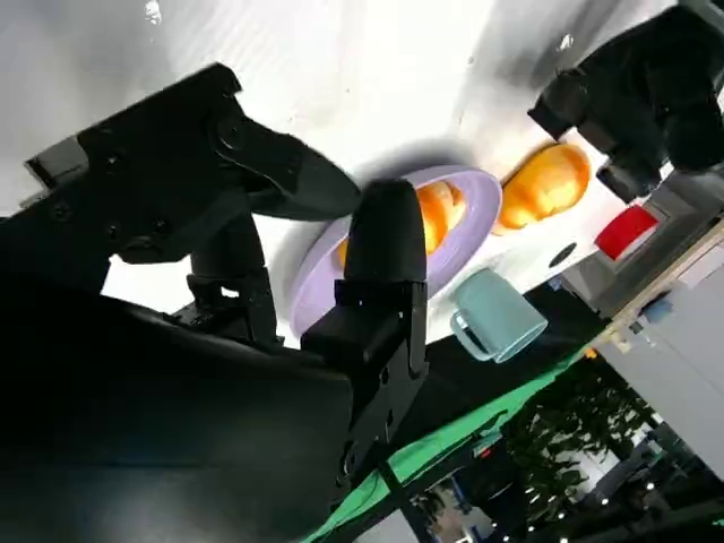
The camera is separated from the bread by 28.2 cm.
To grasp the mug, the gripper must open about 11.1 cm.
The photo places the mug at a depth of 51.0 cm.
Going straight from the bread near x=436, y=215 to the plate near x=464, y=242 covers 12.9 cm.
